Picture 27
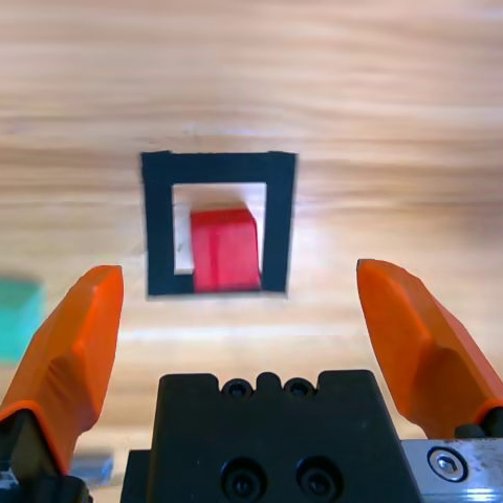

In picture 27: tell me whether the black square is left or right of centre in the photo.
left
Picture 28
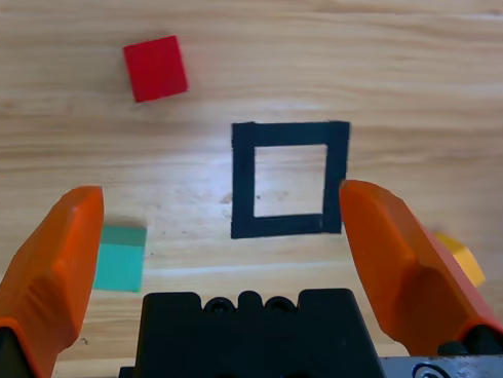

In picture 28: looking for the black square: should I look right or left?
right
